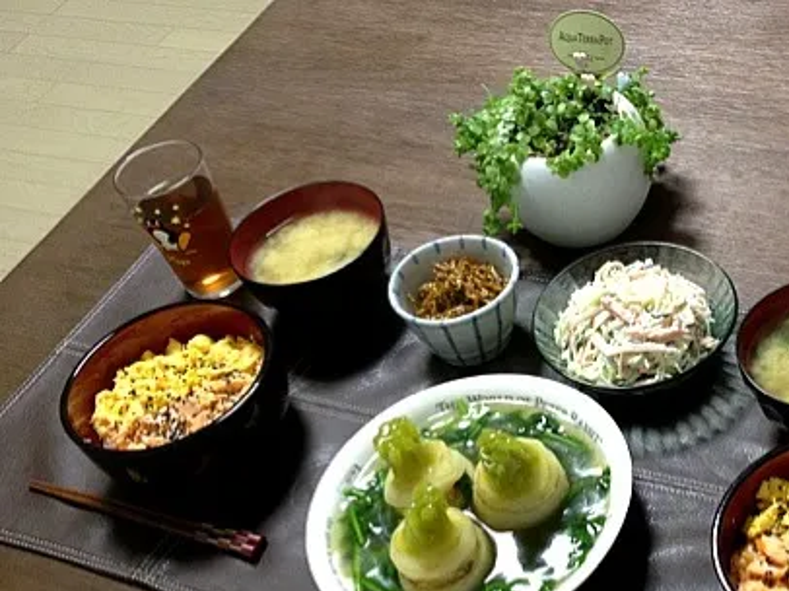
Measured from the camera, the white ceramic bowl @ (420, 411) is 111.6 cm away.
